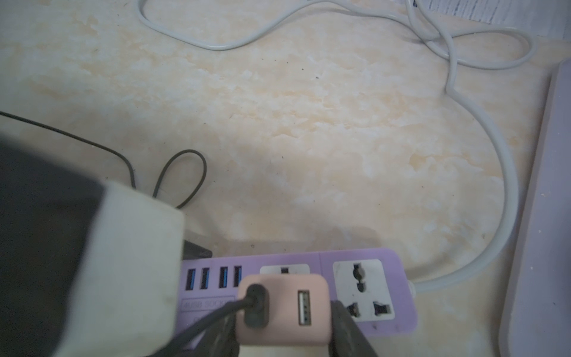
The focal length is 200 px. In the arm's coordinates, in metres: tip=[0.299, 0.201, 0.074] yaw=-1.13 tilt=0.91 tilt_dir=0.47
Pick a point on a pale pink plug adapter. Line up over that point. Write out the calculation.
Pale pink plug adapter: pixel (300, 304)
Spot straight below the gripper: (283, 301)
Gap right in the picture ≈ 0.007 m
Gap up in the picture ≈ 0.000 m
Picture right, in the arm's axes = (cos(yaw), sin(yaw)) = (cos(-1.13), sin(-1.13)) = (0.427, -0.904)
Picture up, in the arm's axes = (-sin(yaw), cos(yaw)) = (0.904, 0.427)
Move = gap right × picture right + gap up × picture up = 0.007 × (0.427, -0.904) + 0.000 × (0.904, 0.427) = (0.003, -0.006) m
Target = tip + move = (0.299, 0.201) + (0.003, -0.006) = (0.302, 0.195) m
Length of the move = √(0.003² + (-0.006)²) = 0.007 m
Already lined up (within 0.02 m)? 0.007 < 0.02, so yes
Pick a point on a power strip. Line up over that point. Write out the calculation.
Power strip: pixel (363, 274)
Spot straight below the gripper: (283, 301)
Gap right in the picture ≈ 0.047 m
Gap up in the picture ≈ 0.013 m
Picture right, in the arm's axes = (cos(yaw), sin(yaw)) = (cos(-1.13), sin(-1.13)) = (0.427, -0.904)
Picture up, in the arm's axes = (-sin(yaw), cos(yaw)) = (0.904, 0.427)
Move = gap right × picture right + gap up × picture up = 0.047 × (0.427, -0.904) + 0.013 × (0.904, 0.427) = (0.032, -0.037) m
Target = tip + move = (0.299, 0.201) + (0.032, -0.037) = (0.331, 0.164) m
Length of the move = √(0.032² + (-0.037)²) = 0.049 m
Already lined up (within 0.02 m)? 0.049 ≥ 0.02, so no
